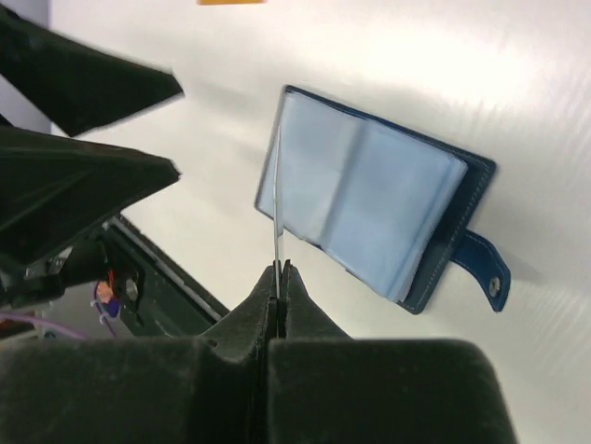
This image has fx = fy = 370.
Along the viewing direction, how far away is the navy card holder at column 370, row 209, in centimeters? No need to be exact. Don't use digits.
twenty-three centimetres
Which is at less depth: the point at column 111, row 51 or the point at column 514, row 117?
the point at column 514, row 117
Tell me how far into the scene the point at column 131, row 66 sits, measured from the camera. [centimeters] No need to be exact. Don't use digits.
twenty centimetres
